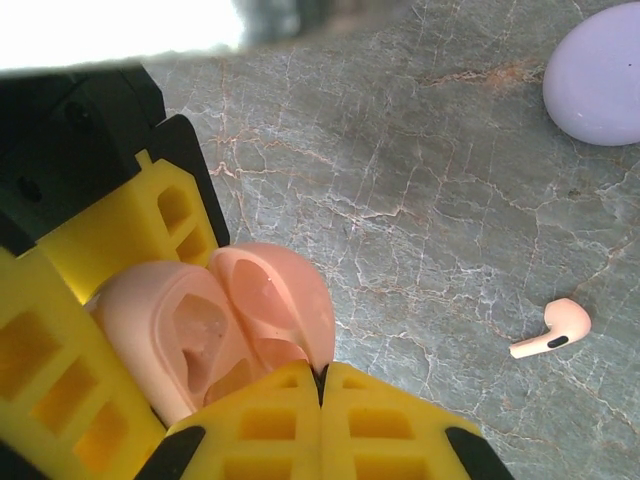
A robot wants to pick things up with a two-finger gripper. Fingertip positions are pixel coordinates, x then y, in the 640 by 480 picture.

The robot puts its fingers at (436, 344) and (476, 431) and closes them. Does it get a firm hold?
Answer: No

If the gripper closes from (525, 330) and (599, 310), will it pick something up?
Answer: No

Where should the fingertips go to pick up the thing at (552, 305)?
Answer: [[497, 285], [618, 374]]

